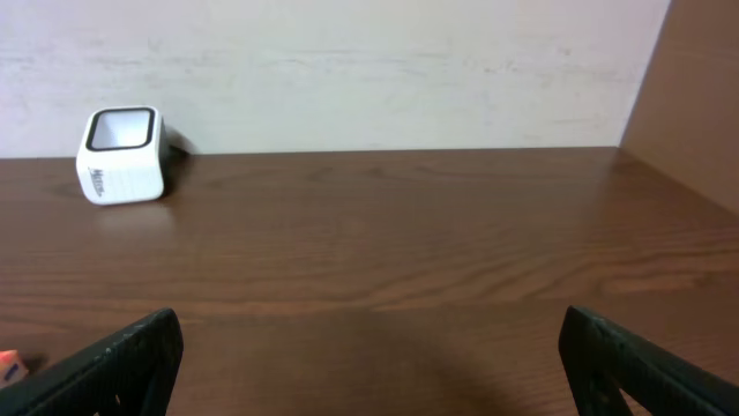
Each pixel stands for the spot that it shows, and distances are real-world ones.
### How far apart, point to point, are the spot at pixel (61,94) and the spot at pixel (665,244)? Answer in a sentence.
The distance is about 30.9 inches.

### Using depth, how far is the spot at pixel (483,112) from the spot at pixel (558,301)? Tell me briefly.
About 13.8 inches, straight-line.

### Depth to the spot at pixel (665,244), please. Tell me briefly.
Depth: 16.1 inches.

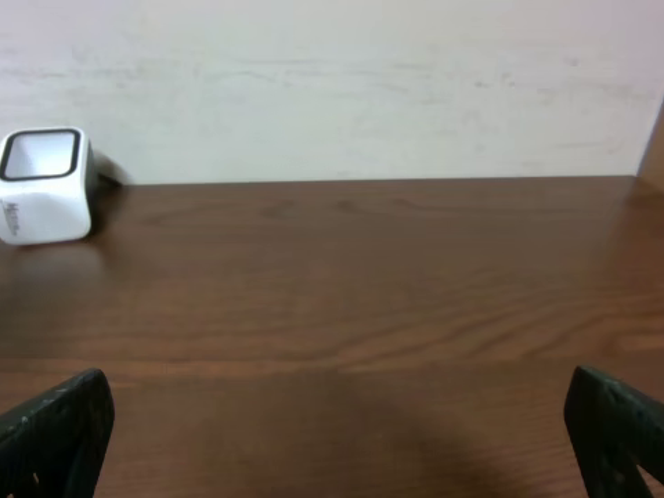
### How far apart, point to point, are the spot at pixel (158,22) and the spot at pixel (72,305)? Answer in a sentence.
The distance is about 12.5 inches.

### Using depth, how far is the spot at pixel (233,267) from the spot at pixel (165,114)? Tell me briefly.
About 9.4 inches, straight-line.

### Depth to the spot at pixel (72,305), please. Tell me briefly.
Depth: 14.7 inches.

